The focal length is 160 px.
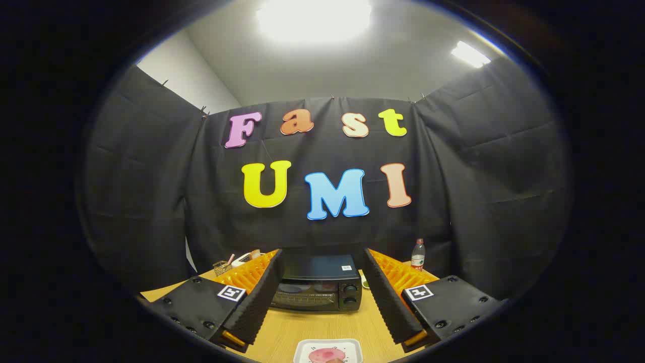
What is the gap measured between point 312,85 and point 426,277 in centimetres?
225.6

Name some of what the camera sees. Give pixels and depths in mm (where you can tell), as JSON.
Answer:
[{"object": "food", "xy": [327, 355]}, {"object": "oven", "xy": [316, 288], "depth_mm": 353}]

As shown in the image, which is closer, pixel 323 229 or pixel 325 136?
pixel 323 229

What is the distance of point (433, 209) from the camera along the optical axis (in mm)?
853

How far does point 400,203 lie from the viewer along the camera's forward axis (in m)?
0.90

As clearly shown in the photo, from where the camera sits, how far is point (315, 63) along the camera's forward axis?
1.39 meters

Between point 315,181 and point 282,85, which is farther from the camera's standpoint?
point 282,85

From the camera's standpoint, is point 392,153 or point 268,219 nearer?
point 268,219

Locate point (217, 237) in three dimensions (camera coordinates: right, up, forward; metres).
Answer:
(-0.682, -0.378, 0.791)

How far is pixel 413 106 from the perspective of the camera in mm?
1116

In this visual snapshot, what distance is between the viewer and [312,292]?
34.7 cm

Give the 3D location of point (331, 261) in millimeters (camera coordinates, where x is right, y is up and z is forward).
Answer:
(15, -323, 532)

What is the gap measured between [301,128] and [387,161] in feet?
2.03

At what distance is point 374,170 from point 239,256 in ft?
3.37

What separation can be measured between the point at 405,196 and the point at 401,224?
19.8 centimetres

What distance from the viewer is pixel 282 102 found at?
1.10 m

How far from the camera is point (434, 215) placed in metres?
0.84

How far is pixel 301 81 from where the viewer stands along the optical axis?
5.422 feet
